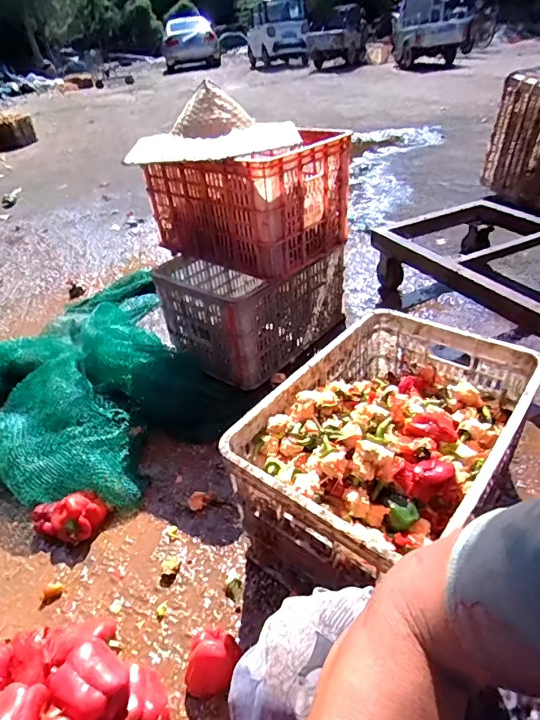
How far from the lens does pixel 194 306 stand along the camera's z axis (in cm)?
121.7

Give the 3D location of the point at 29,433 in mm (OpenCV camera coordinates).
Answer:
(-538, 164, 1002)

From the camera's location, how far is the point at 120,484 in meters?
0.968

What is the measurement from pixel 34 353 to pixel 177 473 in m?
0.615

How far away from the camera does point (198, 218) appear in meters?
1.206

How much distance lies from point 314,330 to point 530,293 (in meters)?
0.789

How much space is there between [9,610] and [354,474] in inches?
26.88

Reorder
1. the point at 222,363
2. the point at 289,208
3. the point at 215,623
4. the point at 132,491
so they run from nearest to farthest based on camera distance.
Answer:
the point at 215,623, the point at 132,491, the point at 289,208, the point at 222,363

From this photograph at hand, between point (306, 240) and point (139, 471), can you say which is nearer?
point (139, 471)

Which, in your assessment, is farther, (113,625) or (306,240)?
(306,240)

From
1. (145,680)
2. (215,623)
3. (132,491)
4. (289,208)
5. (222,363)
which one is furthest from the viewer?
(222,363)

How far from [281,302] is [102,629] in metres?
0.834

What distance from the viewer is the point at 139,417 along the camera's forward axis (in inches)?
43.68

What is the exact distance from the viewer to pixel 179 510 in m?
0.947

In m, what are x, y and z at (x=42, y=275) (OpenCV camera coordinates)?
(-1.071, -0.398, 2.109)

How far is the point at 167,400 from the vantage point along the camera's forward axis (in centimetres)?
110.1

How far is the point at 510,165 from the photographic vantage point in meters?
2.216

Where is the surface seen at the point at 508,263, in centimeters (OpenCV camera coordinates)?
(90.4, -36.5, 169.7)

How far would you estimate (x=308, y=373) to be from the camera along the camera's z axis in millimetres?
854

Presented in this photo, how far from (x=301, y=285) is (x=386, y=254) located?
0.429m

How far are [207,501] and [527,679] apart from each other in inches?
31.45

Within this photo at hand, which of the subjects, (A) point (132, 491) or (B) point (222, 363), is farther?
(B) point (222, 363)

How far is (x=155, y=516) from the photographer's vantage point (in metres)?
0.942
